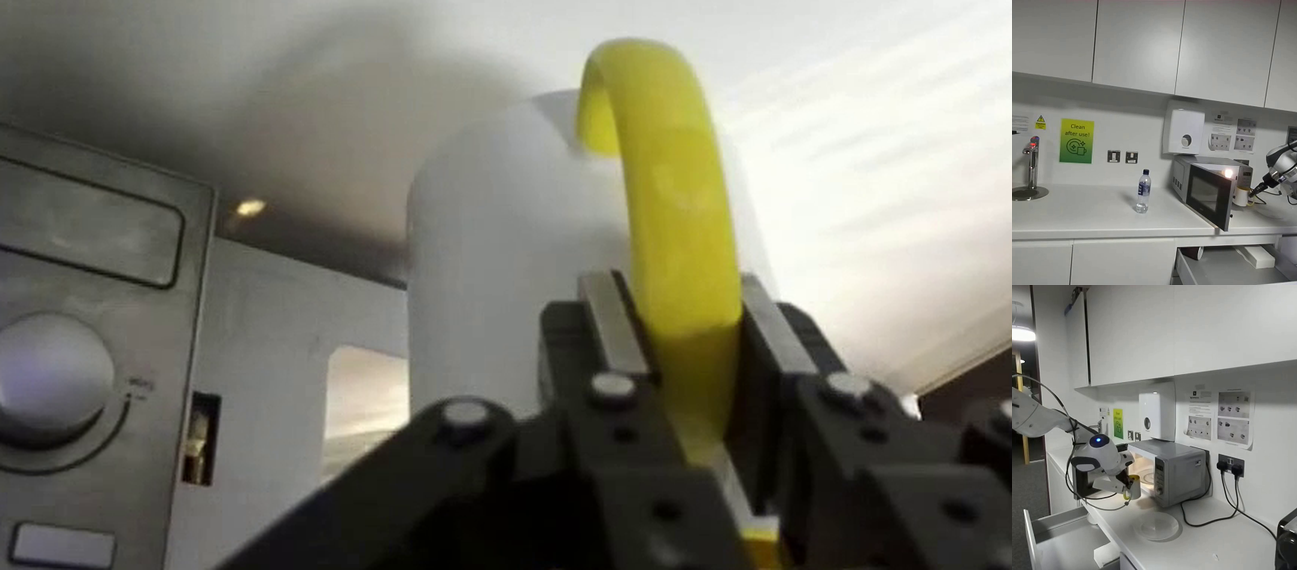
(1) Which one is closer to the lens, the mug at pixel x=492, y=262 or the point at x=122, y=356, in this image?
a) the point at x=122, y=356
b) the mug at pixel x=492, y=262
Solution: b
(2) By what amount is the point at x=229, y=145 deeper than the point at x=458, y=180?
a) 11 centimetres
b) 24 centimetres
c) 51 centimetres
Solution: a
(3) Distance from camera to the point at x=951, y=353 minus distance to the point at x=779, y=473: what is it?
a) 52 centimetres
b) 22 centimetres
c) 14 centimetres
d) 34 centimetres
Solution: d
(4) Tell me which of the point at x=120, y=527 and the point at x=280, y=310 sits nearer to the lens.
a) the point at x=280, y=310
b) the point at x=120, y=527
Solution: b
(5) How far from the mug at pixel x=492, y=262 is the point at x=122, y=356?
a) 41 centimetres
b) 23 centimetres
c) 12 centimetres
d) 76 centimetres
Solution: c
